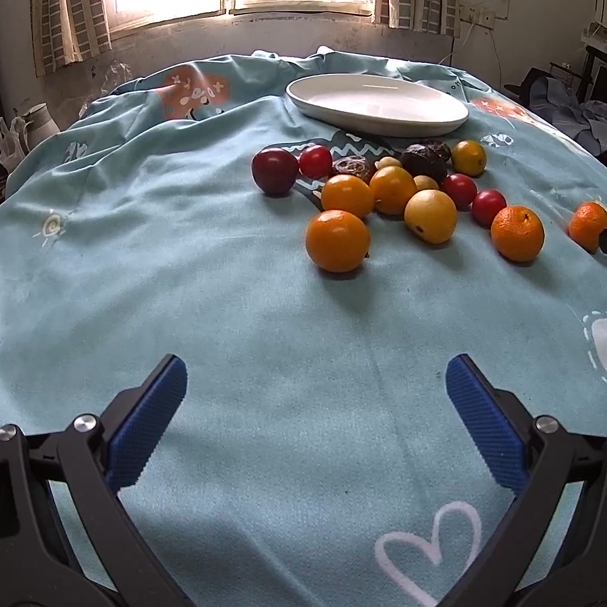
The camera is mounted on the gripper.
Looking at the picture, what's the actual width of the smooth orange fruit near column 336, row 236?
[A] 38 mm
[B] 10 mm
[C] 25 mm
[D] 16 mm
A
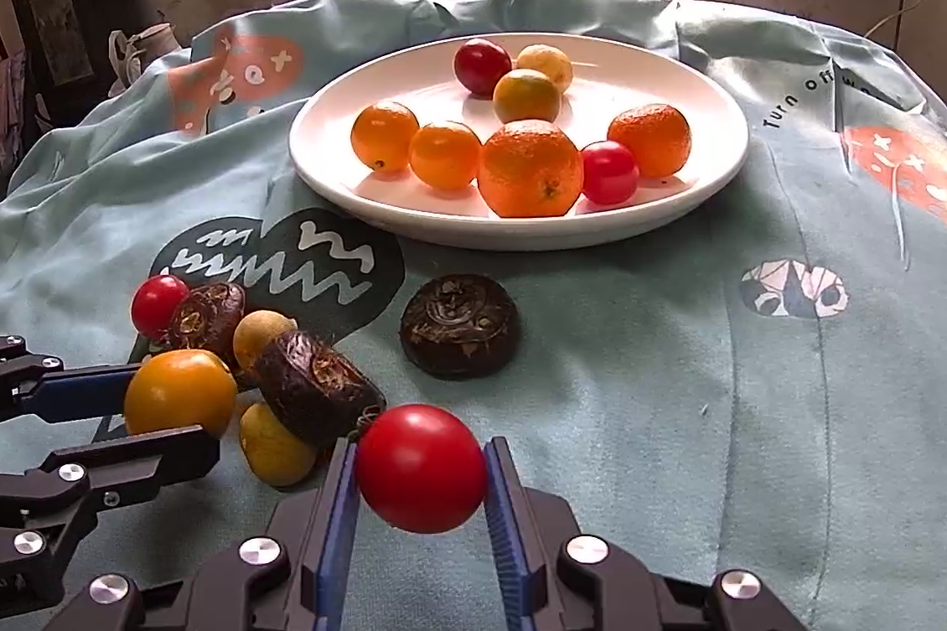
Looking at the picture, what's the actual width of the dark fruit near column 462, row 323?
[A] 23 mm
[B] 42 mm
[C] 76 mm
B
